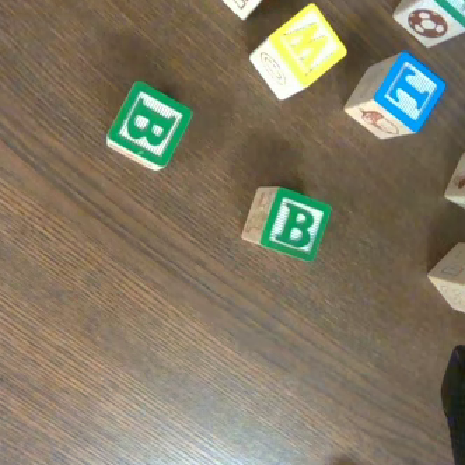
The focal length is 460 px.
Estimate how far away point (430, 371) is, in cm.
27.3
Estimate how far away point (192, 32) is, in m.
0.236
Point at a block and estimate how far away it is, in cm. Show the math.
Location: (300, 51)
Edges: (265, 80), (330, 28)
Apparent size = sqrt((330 - 265)^2 + (80 - 28)^2) = 83 px
Physical size ≈ 3.9 cm
Depth = focal length * physical size / apparent size = 460 * 3.9 / 83 = 21.6 cm
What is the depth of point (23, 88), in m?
0.223
